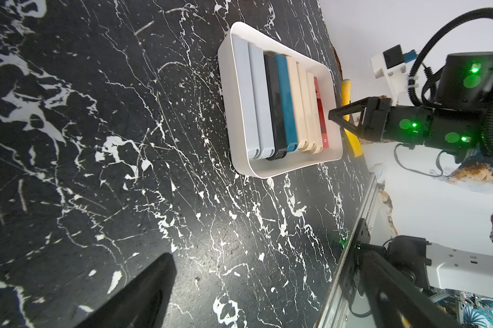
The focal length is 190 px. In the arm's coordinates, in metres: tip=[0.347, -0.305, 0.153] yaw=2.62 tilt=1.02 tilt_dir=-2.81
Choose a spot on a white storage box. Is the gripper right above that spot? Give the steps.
White storage box: at (261, 169)
Spot straight below the gripper: (165, 233)
Offset right in the picture ≈ 0.109 m
Offset up in the picture ≈ 0.069 m
Picture right, in the arm's axes = (cos(yaw), sin(yaw)) = (cos(2.62), sin(2.62)) = (-0.867, 0.498)
Picture up, in the arm's axes = (-sin(yaw), cos(yaw)) = (-0.498, -0.867)
Move = offset right · picture right + offset up · picture up = 0.109 · (-0.867, 0.498) + 0.069 · (-0.498, -0.867) = (-0.129, -0.006) m
Goal = tip + move = (0.347, -0.305) + (-0.129, -0.006) = (0.218, -0.311) m
Length of the move = √((-0.129)² + (-0.006)²) = 0.129 m
Lined up (within 0.02 m)? 0.129 ≥ 0.02, so no
